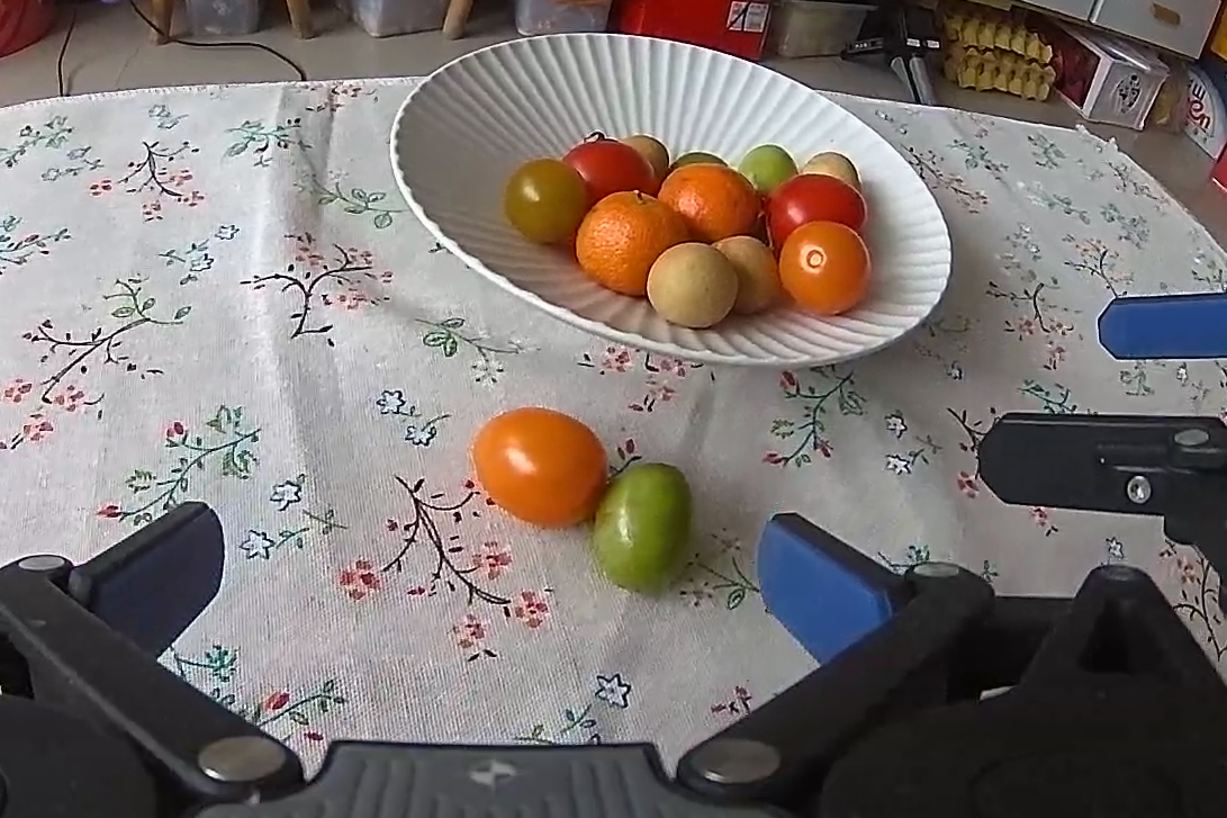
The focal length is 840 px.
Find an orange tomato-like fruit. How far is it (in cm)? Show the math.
Position in the image: (538, 464)
Edges: (477, 434), (601, 496)
Span in the image = √((601 − 477)² + (496 − 434)²) = 139 px
Actual span ≈ 3.7 cm
Depth = focal length × actual span / span in the image = 840 × 3.7 / 139 = 22.4 cm
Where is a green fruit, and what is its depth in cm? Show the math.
Position in the image: (643, 514)
Edges: (642, 463), (642, 593)
Span in the image = 593 − 463 = 130 px
Actual span ≈ 3.4 cm
Depth = focal length × actual span / span in the image = 840 × 3.4 / 130 = 22.0 cm
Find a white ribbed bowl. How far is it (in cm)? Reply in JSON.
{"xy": [494, 108], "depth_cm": 33.0}
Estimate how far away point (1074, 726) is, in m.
0.05
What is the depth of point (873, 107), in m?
0.44
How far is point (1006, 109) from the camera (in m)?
1.33
